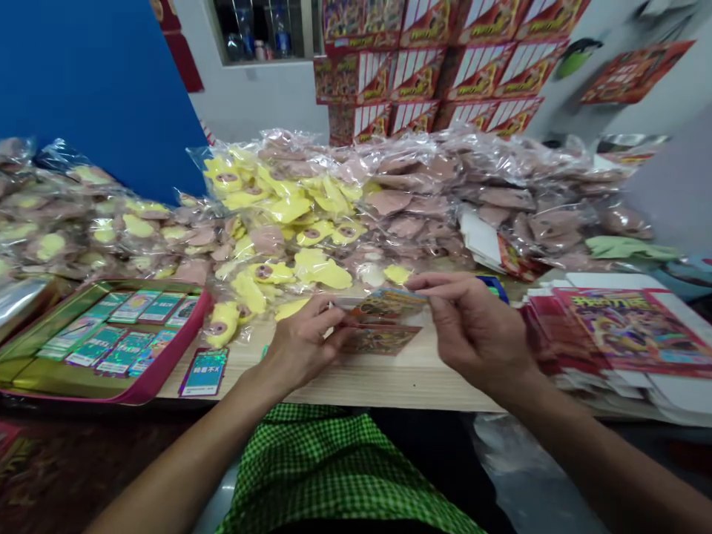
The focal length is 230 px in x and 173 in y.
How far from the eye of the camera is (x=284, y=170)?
44.4 centimetres

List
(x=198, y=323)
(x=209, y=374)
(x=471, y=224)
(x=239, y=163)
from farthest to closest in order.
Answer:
(x=471, y=224) → (x=239, y=163) → (x=198, y=323) → (x=209, y=374)

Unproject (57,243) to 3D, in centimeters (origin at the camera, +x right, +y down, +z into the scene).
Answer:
(-62.4, -6.7, 39.3)

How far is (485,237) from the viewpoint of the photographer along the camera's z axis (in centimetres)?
53.2

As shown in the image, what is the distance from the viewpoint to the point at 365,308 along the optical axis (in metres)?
0.255

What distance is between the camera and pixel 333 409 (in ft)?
1.522

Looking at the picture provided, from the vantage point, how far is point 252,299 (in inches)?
15.57

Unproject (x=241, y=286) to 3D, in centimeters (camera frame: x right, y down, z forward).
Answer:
(-21.0, 4.6, 39.9)

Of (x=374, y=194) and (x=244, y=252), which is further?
(x=374, y=194)

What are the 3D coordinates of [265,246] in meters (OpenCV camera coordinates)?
(-0.193, -0.058, 0.469)

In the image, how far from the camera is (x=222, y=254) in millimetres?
495

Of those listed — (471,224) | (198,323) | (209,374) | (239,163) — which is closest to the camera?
(209,374)

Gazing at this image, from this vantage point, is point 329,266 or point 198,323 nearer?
point 198,323

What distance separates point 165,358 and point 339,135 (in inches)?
44.52

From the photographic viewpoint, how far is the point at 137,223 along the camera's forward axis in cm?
43.4

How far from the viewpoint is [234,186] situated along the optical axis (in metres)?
0.430

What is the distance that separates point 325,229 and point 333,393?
15.70 inches

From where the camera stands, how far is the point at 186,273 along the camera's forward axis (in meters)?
0.465

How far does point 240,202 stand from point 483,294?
45.4cm

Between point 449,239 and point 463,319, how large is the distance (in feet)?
1.352

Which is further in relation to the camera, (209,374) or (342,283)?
(342,283)

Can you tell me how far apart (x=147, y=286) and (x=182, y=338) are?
230mm

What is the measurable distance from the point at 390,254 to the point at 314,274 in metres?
0.205
